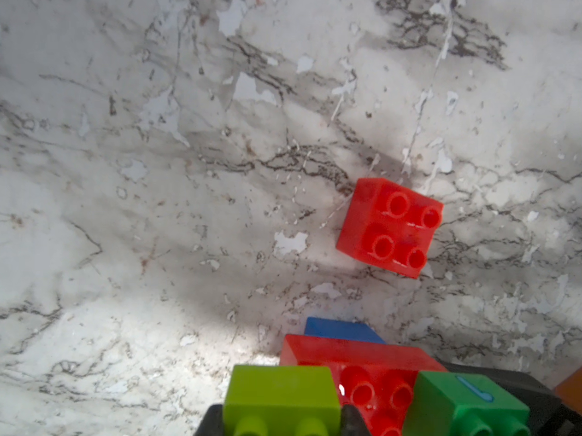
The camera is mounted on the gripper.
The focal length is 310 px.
Shifting my gaze from the green brick at (461, 410) to the long red brick at (351, 363) in this shot, do my eyes move left or right?
(A) left
(B) right
A
Laying a cloth over one half of the frame, left or right, which half leaves the green brick at (461, 410) uncovered?
(A) left
(B) right
A
With pixel rows counted downward from the top edge, which has the smaller row number, the loose red square brick at (389, 226) or the green brick at (461, 410)?
(A) the green brick
(B) the loose red square brick
B
